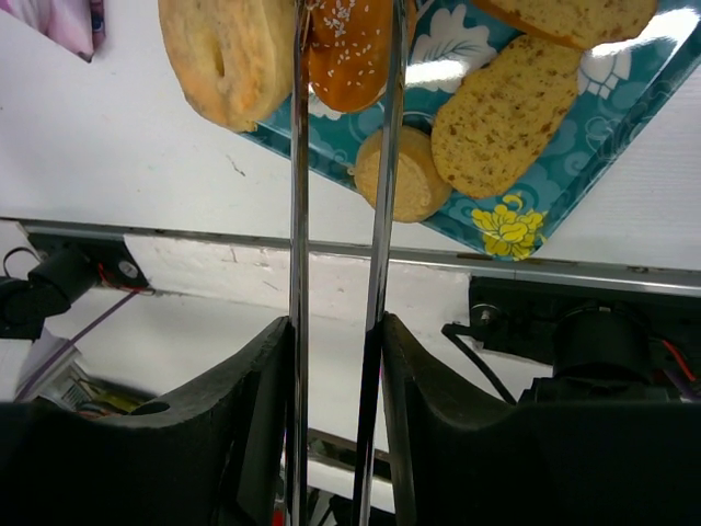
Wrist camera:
Question: Find the teal tray and give the pixel.
Answer: (460, 44)

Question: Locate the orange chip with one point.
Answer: I can't spot any orange chip.

Question: Any bread slice in view? Reply YES or NO.
Answer: YES

